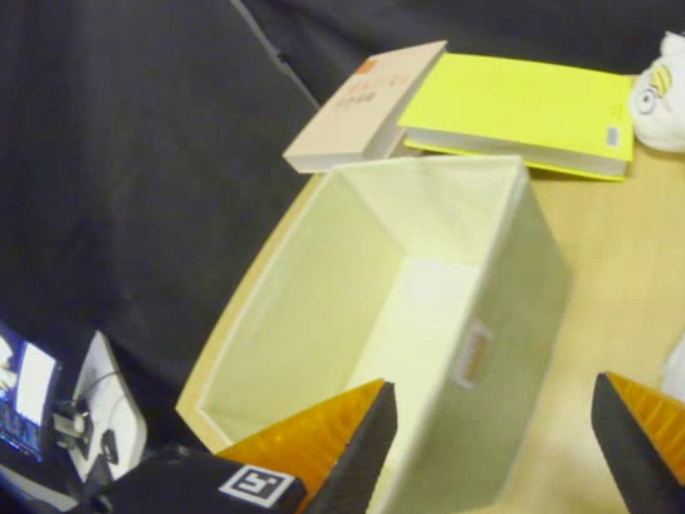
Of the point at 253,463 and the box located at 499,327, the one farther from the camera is the box located at 499,327.
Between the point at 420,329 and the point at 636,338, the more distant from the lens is the point at 420,329.
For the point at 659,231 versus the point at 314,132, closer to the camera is the point at 659,231.
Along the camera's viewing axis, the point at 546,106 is 0.387 metres out.
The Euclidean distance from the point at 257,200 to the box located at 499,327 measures 0.858 metres.
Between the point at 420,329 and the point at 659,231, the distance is 0.267 metres.
